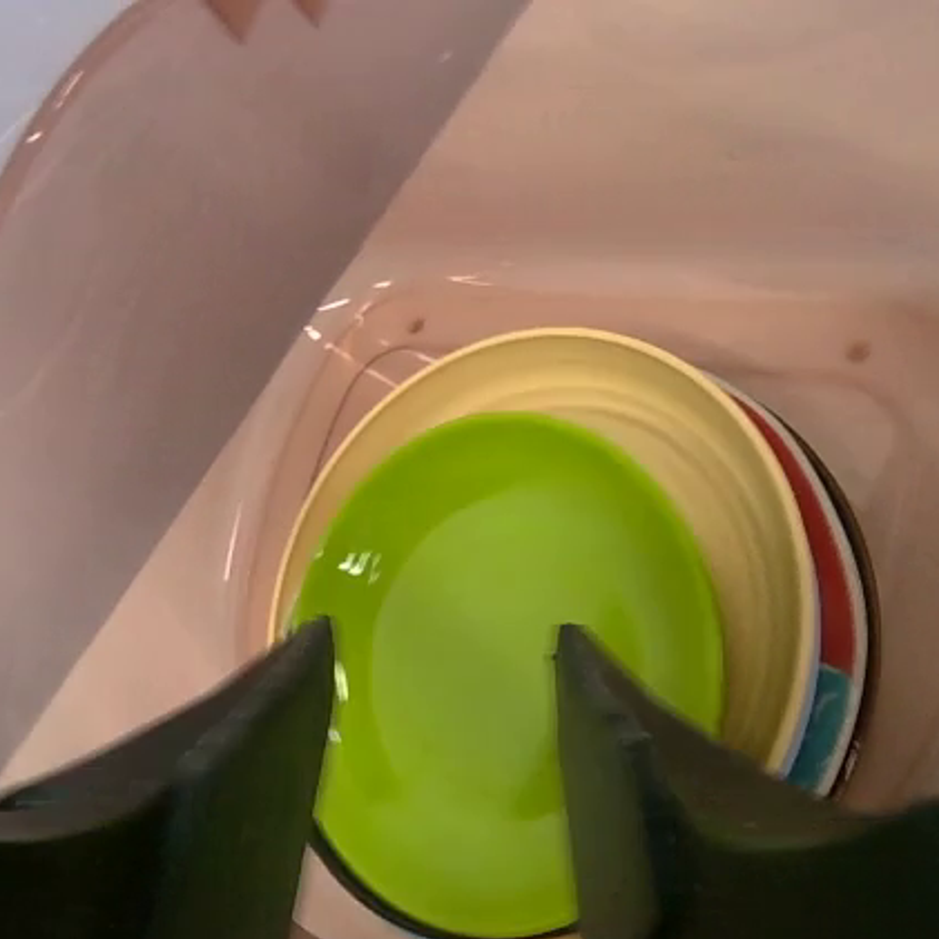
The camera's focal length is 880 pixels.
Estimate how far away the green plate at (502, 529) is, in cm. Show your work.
Actual size ≈ 15.5 cm
Edges: (345, 864), (642, 468)
Size in pixels = √((642 − 345)² + (864 − 468)²) = 495 px
Depth = focal length × actual size ÷ size in pixels = 880 × 15.5 ÷ 495 = 27.6 cm
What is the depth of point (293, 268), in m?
0.450
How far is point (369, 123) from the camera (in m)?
0.421
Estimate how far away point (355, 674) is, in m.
0.298
